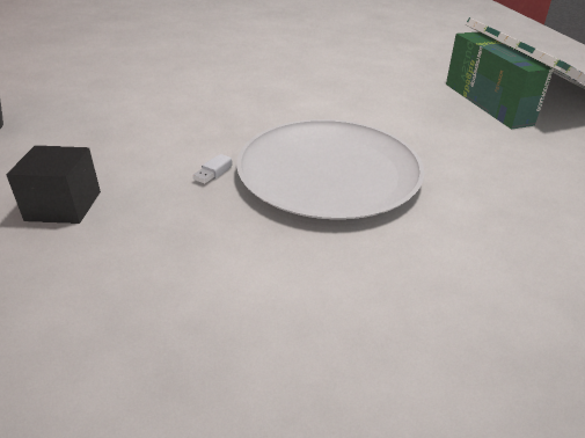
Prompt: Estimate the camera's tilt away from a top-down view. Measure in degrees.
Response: 52°.

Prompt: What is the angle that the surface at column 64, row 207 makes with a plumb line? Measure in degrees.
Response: 0°.

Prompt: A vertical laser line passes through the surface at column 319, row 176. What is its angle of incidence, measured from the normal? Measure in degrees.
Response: 0°.

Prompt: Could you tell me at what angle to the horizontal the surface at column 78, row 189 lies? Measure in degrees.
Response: 90°.

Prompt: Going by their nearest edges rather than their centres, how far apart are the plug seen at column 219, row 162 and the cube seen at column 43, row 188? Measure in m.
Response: 0.069 m.

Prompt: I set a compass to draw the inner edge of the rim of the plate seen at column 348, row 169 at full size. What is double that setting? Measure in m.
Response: 0.146 m.

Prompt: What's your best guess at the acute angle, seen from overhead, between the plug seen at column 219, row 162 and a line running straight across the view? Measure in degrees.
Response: 59°.

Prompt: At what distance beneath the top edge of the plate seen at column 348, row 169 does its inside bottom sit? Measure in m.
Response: 0.010 m.

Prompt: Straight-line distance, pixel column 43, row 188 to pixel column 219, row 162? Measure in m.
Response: 0.128 m.

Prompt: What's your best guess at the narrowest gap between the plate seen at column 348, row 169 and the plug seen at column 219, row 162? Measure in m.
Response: 0.007 m.

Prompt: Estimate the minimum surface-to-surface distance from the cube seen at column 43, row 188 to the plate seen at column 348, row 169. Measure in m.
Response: 0.104 m.

